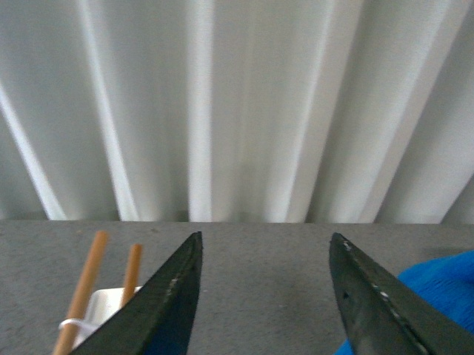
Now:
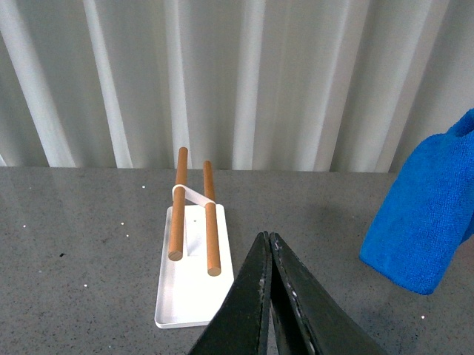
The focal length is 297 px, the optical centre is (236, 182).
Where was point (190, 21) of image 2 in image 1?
[114, 56]
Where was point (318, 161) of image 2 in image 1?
[290, 213]
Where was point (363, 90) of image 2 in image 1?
[345, 134]
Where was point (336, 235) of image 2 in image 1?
[302, 333]
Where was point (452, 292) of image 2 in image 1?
out of view
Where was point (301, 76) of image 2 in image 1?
[267, 118]
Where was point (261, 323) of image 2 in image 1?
on the gripper
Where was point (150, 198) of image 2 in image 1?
[77, 271]
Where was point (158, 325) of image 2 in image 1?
out of view
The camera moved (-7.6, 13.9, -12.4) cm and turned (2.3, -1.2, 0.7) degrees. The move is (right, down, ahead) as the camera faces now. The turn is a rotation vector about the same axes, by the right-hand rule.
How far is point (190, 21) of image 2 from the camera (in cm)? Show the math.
Match in image 1: (114, 56)
Lens distortion: small
Without the rotation = (114, 56) rotated by (-2.3, 1.2, -0.7) degrees = (122, 72)
Parallax in x = 122 - 190 = -68 px
Pixels from centre = 122 - 236 = -114 px
Depth = (focal length × move right - pixels from centre × move ahead) / parallax = (297 × (-7.6) - (-114) × (-12.4)) / (-68) = (-2257.2 - 1413.6) / (-68) = -3670.8 / (-68) = 54.0 cm
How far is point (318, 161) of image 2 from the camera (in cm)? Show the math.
Match in image 1: (290, 213)
Lens distortion: small
Without the rotation = (290, 213) rotated by (-2.3, 1.2, -0.7) degrees = (297, 225)
Parallax in y = 225 - 161 = 64 px
Pixels from centre = 225 - 182 = 43 px
Depth = (focal length × move down - pixels from centre × move ahead) / parallax = (297 × 13.9 - 43 × (-12.4)) / 64 = (4128.3 - (-533.2)) / 64 = 4661.5 / 64 = 72.8 cm
